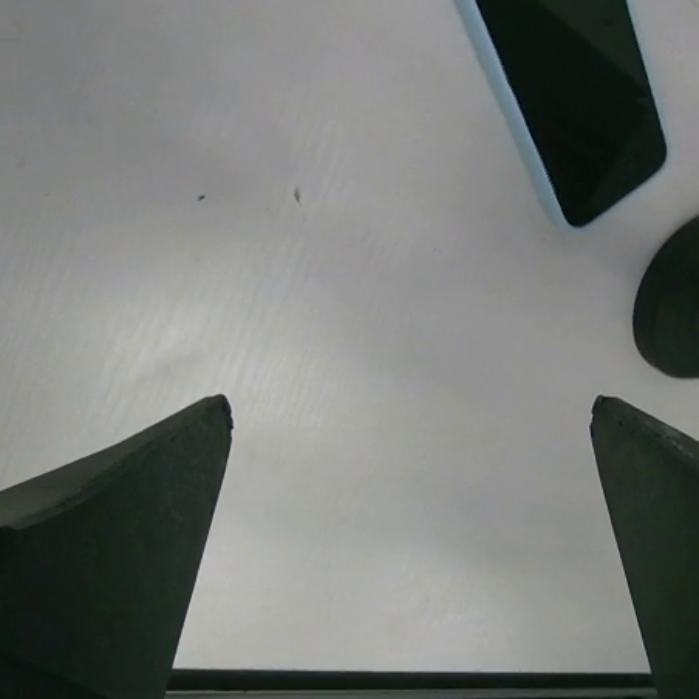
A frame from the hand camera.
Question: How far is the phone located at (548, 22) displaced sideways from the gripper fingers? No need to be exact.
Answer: 6 cm right.

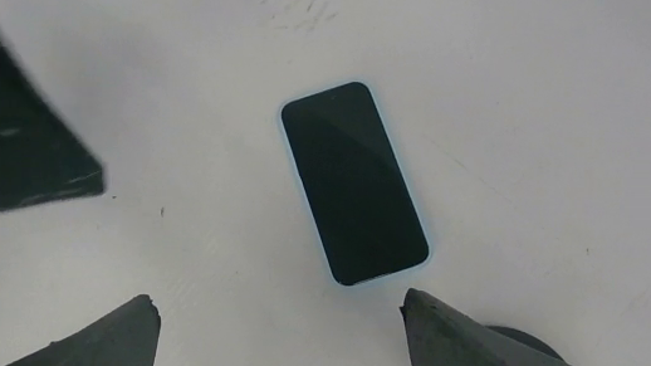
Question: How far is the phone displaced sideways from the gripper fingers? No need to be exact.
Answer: 5 cm right.

